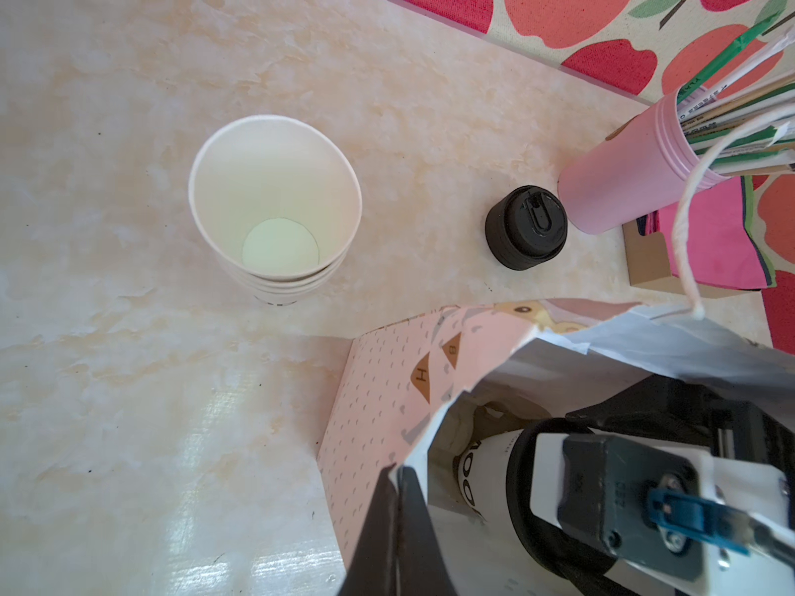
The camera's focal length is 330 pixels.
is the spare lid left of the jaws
Nope.
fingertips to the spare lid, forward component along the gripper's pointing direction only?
About 304 mm.
